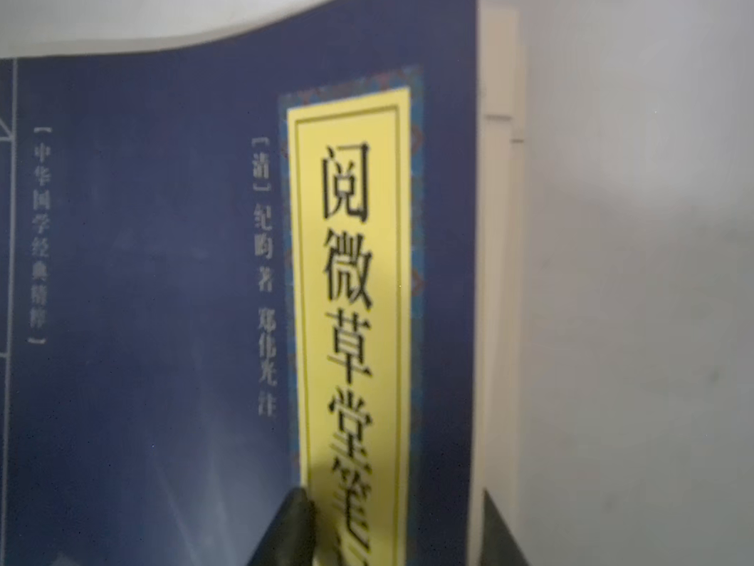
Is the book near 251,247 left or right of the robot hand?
Left.

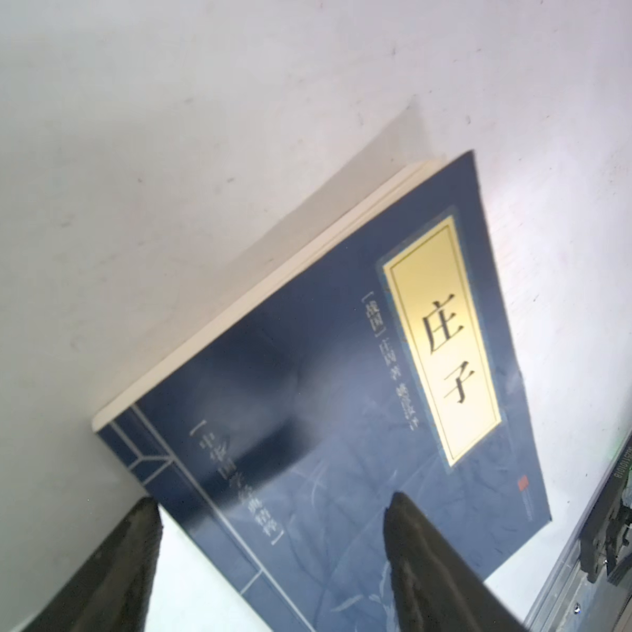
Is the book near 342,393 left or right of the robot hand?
Right.

